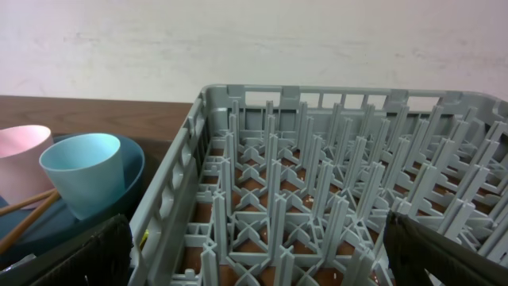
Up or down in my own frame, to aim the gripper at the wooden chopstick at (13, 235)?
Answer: In the gripper's own frame, the vertical direction toward the wooden chopstick at (13, 235) is down.
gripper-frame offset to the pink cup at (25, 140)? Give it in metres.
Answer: The TCP reaches the pink cup at (25, 140) after a tool-frame translation of 0.275 metres left, 0.055 metres down and 0.208 metres forward.
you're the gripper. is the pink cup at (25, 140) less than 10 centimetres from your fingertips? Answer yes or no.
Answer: No.
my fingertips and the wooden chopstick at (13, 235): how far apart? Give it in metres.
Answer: The wooden chopstick at (13, 235) is located 0.262 metres from the end effector's fingertips.
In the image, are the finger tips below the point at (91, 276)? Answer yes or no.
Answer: No.
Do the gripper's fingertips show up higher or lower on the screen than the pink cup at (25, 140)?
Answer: The gripper's fingertips are lower in the 2D image.
